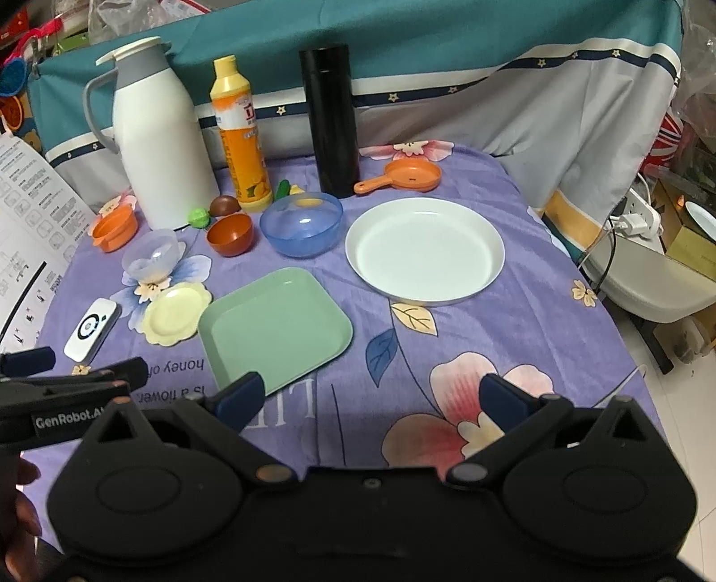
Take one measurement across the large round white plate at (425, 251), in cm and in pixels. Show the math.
True size ≈ 18.8 cm
Edge pixels: (348, 261), (502, 239)
Apparent size = √((502 − 348)² + (261 − 239)²) = 156 px
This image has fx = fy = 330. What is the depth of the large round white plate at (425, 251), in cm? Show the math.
Distance = focal length × true size ÷ apparent size = 330 × 18.8 ÷ 156 = 39.8 cm
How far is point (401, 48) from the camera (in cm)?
37.3
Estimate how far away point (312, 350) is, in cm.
31.2
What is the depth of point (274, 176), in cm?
54.0
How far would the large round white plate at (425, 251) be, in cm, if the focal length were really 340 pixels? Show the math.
Distance = focal length × true size ÷ apparent size = 340 × 18.8 ÷ 156 = 41.0 cm
